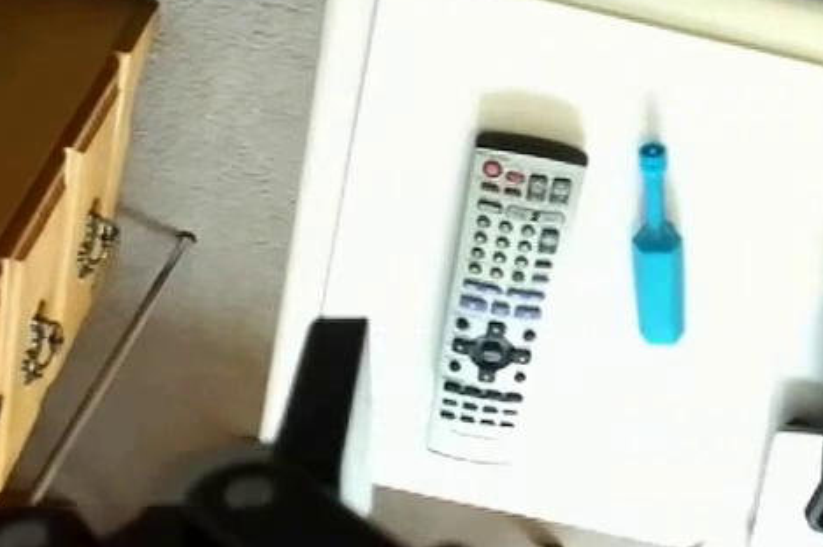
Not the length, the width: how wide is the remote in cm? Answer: 4.6 cm
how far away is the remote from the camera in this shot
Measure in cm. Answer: 55.9 cm
